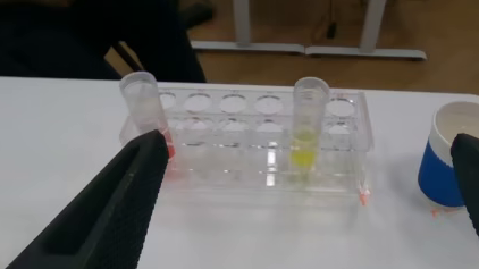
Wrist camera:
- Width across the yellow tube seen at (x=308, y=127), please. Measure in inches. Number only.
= 1.0
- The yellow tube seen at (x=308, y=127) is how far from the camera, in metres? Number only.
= 0.335
